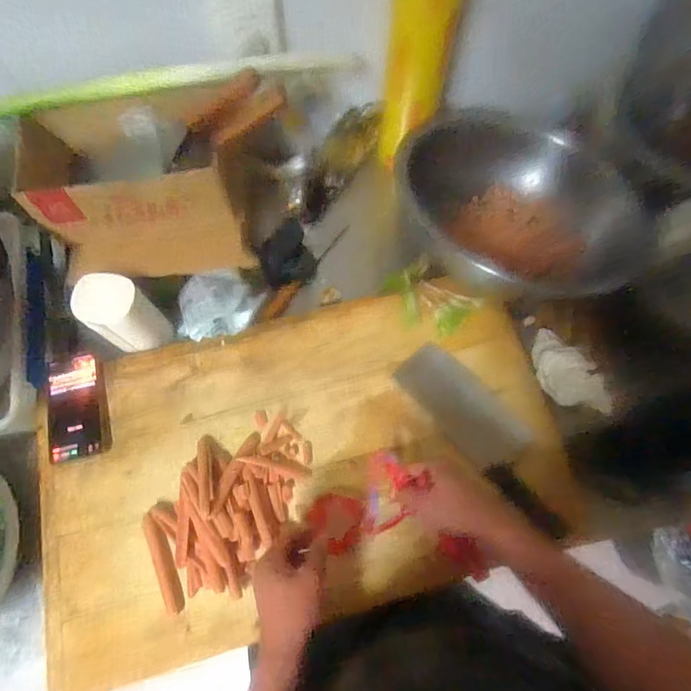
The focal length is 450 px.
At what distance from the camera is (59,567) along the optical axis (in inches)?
23.85

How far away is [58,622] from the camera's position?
57.7 cm

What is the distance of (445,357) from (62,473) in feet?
1.954

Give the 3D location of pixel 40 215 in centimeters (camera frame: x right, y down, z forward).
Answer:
(-41.5, -17.7, 61.6)

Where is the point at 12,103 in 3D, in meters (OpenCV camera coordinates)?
(-0.465, -0.338, 0.631)

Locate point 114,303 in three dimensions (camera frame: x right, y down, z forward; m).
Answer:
(-0.319, -0.057, 0.623)

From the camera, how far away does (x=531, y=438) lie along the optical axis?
681 millimetres

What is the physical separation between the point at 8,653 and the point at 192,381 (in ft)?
1.482

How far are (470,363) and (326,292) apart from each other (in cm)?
26.9

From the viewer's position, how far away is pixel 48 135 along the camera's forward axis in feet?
2.245

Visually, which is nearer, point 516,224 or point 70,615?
point 70,615

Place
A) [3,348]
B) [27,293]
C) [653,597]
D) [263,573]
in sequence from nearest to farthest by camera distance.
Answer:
[263,573] < [3,348] < [27,293] < [653,597]

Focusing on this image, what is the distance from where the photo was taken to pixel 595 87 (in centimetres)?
94.1

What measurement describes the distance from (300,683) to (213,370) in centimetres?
43.4

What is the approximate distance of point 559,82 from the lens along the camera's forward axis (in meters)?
1.009

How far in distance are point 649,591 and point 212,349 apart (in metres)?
1.431

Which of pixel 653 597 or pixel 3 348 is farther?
pixel 653 597

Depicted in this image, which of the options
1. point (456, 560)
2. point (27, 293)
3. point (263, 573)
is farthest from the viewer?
point (27, 293)

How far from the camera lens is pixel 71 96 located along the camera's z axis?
0.646 m

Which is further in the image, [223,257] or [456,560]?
[223,257]

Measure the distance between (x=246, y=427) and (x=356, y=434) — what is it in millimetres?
166

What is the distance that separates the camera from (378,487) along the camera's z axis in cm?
58.7

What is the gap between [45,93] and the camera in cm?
63.9
